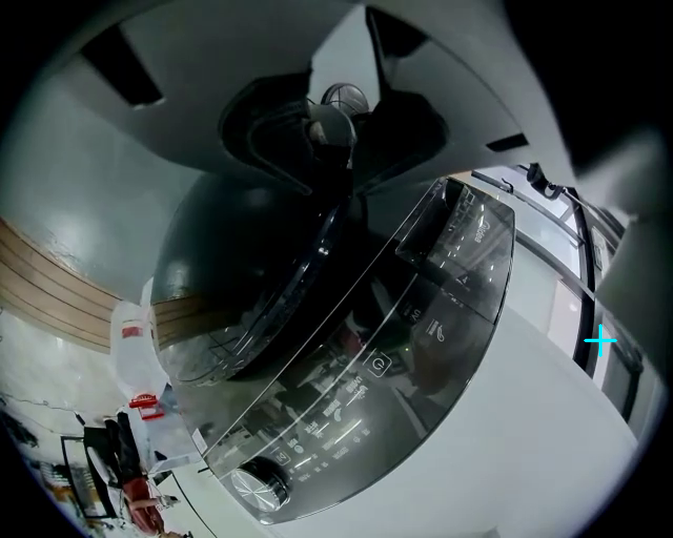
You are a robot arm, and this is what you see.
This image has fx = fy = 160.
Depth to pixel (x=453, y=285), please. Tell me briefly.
Relative to the camera, pixel (x=453, y=285) sits at a depth of 12.4 cm.
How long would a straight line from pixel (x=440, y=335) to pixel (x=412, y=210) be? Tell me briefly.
The Euclidean distance from pixel (x=440, y=335) to pixel (x=412, y=210) measures 14.2 cm.
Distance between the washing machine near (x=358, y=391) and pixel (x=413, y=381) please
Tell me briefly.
Between the washing machine near (x=358, y=391) and pixel (x=413, y=381), the distance is 4.4 cm.
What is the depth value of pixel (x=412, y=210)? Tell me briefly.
From where the picture was taken, pixel (x=412, y=210) is about 17.5 cm away.
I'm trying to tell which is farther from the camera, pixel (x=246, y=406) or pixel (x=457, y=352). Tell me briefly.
Seen from the camera, of pixel (x=246, y=406) and pixel (x=457, y=352) the further one is pixel (x=246, y=406).
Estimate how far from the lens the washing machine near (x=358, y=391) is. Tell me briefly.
From the lens, the washing machine near (x=358, y=391) is about 10.7 cm away.
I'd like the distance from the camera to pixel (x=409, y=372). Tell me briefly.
Looking through the camera, pixel (x=409, y=372) is about 10.4 cm away.
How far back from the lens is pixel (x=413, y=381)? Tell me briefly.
Pixel (x=413, y=381) is at a depth of 10.0 cm.
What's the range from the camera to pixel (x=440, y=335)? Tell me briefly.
The distance between the lens and pixel (x=440, y=335) is 11.0 cm.
